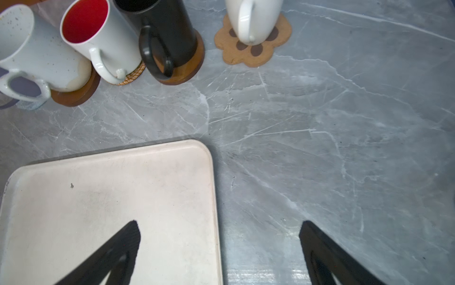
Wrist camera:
Identify whether the coaster seen at (246, 59) is left or right of the gripper in the image. right
fingertips to the coaster seen at (246, 59), forward component along the approach axis only, in mm? No need to be exact. Just the number. 227
In this camera frame, is the coaster seen at (246, 59) above or below where the gripper is pointing, i.e. should it move up or down? up
